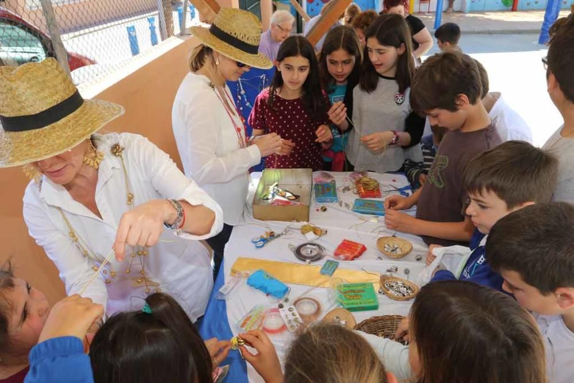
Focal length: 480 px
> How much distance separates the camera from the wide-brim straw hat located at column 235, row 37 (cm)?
Approximately 183.0cm
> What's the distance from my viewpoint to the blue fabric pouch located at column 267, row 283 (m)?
Approximately 1.624m
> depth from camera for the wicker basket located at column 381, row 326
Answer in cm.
Approximately 144.6cm
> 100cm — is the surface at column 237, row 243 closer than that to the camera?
No
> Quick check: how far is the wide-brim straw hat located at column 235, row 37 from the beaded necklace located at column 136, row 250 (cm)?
Approximately 87.0cm
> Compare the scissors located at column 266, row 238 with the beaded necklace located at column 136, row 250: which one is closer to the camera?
The beaded necklace
